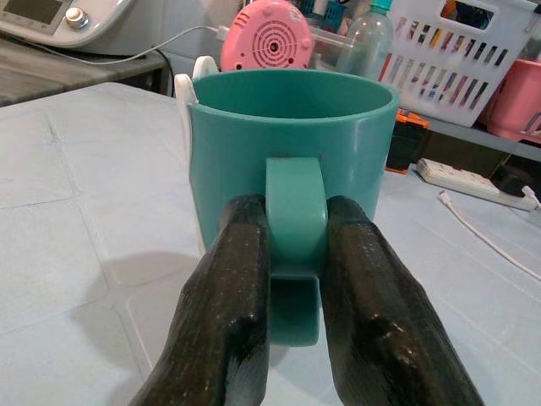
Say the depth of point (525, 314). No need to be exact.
28 centimetres

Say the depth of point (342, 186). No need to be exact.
11 centimetres

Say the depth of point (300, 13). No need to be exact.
49 centimetres

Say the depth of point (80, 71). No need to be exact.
56 centimetres

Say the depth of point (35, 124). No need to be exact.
35 centimetres

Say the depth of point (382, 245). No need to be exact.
7 centimetres

